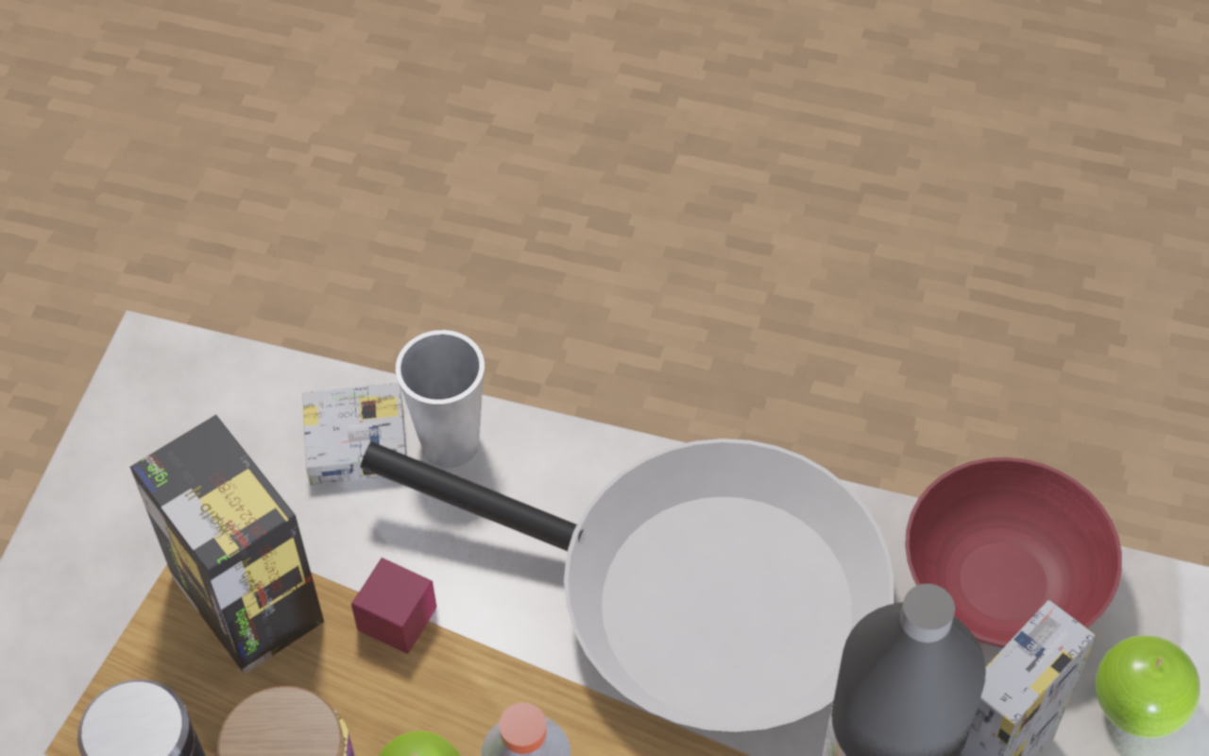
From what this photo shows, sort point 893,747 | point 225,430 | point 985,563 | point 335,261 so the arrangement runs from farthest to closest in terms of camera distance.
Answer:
point 335,261 > point 985,563 > point 225,430 > point 893,747

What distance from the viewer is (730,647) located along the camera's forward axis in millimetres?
1539

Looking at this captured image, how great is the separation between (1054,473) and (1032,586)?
8.6cm

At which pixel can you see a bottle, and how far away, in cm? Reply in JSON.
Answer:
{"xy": [907, 680], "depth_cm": 123.7}

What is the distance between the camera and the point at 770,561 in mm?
1578

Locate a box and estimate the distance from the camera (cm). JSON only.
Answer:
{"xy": [1030, 686], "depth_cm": 134.3}

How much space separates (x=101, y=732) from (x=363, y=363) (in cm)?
136.1

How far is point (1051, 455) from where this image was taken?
2.641m

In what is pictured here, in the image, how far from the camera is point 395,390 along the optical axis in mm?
1639

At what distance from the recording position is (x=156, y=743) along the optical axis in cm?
138.7

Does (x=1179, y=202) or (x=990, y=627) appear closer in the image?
(x=990, y=627)

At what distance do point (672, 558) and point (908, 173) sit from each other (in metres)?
1.427

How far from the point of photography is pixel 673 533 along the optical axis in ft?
5.225

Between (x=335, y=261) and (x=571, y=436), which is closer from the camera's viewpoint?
(x=571, y=436)

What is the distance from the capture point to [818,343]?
2738mm

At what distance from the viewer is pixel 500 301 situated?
278.1 centimetres

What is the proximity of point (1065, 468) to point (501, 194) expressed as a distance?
84.8 centimetres

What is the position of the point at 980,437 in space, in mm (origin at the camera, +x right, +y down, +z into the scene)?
(478, 75, 2656)

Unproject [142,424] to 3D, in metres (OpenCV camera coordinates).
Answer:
(-0.366, 0.037, 1.656)
